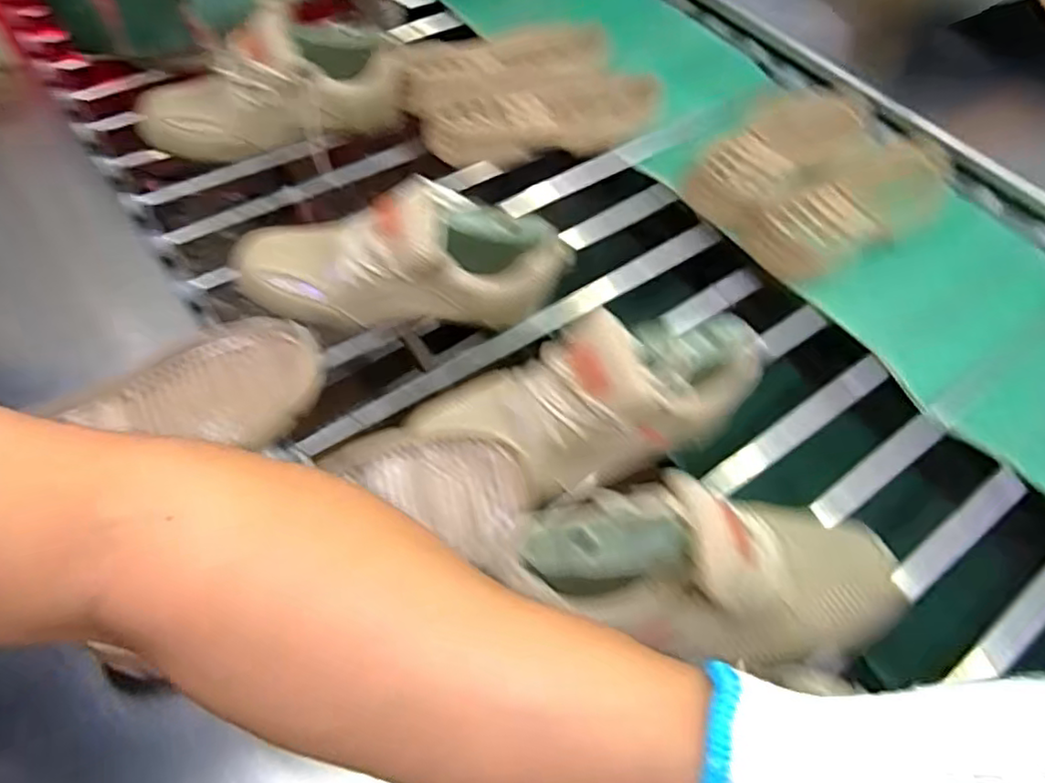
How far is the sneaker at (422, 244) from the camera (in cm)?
53.6
